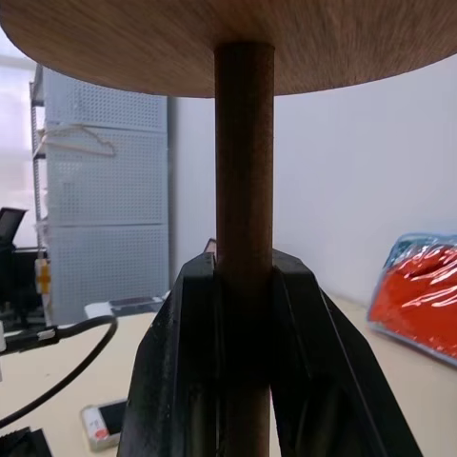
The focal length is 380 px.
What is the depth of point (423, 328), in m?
0.541
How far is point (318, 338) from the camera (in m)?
0.063
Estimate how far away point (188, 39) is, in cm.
8.0
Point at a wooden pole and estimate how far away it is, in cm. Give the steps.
Position in the image: (243, 64)
Opposite edges: (217, 249), (270, 249)
Size in the image = 270 - 217 = 53 px
Actual size ≈ 1.1 cm
Distance = focal length × actual size / size in the image = 380 × 1.1 / 53 = 7.9 cm
